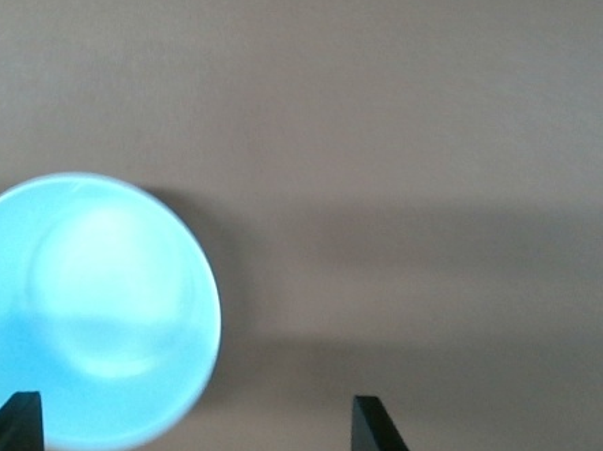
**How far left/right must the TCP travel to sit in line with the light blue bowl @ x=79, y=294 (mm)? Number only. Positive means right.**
-66

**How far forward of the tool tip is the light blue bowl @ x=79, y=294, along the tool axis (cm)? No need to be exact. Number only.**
10

